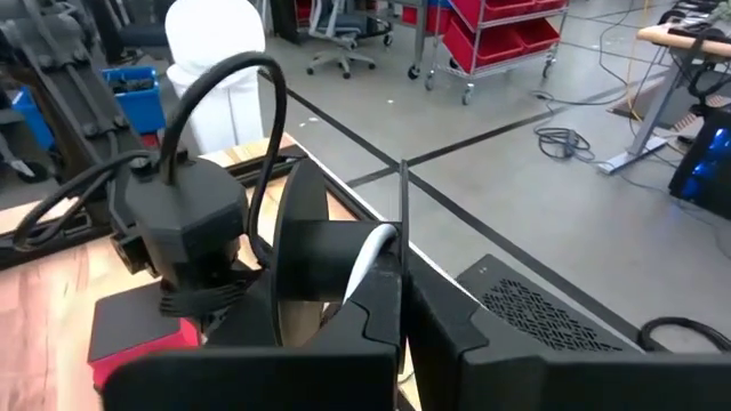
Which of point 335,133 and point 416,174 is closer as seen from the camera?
point 416,174

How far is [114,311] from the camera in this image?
43.7 cm

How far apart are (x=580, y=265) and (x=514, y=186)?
613 millimetres

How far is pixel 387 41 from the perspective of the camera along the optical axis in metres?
4.27

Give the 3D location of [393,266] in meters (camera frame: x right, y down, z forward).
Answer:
(0.007, 0.015, 0.096)

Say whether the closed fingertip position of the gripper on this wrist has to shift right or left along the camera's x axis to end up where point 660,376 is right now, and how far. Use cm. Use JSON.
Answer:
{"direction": "right", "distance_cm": 1.8}

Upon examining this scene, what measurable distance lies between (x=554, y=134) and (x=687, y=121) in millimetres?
831

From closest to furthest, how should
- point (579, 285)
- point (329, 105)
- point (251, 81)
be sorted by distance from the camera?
point (579, 285), point (251, 81), point (329, 105)

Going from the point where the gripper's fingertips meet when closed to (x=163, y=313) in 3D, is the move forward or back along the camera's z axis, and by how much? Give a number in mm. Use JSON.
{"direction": "forward", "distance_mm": 153}

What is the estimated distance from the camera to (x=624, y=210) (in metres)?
1.90

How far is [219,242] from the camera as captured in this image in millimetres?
224

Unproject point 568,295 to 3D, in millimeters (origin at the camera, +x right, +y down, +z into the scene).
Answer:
(807, 351, 1471)

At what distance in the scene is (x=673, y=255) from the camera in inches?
64.67

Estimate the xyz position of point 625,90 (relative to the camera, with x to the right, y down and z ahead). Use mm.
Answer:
(2241, -1015, 3168)

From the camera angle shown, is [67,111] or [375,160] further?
[375,160]

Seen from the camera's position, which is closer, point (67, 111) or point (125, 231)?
point (125, 231)

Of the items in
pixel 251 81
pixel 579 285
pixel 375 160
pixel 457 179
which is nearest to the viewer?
pixel 579 285

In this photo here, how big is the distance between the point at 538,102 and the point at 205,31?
8.369ft

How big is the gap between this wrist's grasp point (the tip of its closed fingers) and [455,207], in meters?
1.87

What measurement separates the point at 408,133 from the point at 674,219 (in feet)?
5.16

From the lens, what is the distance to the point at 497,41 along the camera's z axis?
295.0 centimetres

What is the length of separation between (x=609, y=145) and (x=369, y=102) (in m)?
1.75

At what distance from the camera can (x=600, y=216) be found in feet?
6.12

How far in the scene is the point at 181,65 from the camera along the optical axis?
5.444 ft

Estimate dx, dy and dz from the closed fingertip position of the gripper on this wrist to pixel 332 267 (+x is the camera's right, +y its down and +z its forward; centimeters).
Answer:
(-2.2, 0.1, 1.1)

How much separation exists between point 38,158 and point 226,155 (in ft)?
6.44

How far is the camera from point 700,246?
168.6 cm
